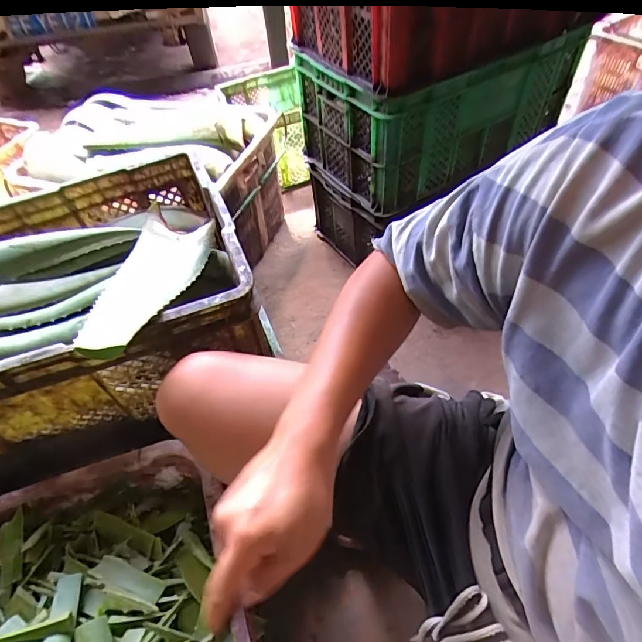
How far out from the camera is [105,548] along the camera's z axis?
0.58m

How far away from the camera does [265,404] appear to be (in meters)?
0.49

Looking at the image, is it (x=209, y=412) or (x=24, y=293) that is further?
(x=24, y=293)

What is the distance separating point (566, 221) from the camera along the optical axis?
10.31 inches

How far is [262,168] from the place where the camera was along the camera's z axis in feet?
4.60

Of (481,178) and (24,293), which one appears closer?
(481,178)

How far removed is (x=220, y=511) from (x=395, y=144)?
89.5 centimetres

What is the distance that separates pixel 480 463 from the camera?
490 millimetres

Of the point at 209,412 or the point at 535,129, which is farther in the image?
the point at 535,129

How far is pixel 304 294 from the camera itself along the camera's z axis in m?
1.40

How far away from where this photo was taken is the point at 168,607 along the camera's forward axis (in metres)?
0.51

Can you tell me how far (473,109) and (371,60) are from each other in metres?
0.30

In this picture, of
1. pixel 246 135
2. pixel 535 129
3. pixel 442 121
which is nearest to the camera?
pixel 442 121

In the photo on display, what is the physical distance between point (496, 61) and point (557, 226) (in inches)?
37.66

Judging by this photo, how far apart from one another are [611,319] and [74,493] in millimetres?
687

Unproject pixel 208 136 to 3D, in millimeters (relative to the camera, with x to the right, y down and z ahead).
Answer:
(-336, -548, 1301)

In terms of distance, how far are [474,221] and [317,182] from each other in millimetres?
1135

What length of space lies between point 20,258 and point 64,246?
0.194 ft

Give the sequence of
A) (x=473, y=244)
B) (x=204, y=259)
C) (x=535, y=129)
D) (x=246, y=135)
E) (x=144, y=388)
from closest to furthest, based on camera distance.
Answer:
(x=473, y=244), (x=144, y=388), (x=204, y=259), (x=535, y=129), (x=246, y=135)

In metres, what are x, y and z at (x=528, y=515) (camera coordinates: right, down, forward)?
(0.169, 0.158, 0.356)

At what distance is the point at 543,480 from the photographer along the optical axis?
0.34 metres

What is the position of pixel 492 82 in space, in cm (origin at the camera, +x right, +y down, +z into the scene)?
(41.2, -57.2, 104.7)

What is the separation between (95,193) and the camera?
79.6 centimetres
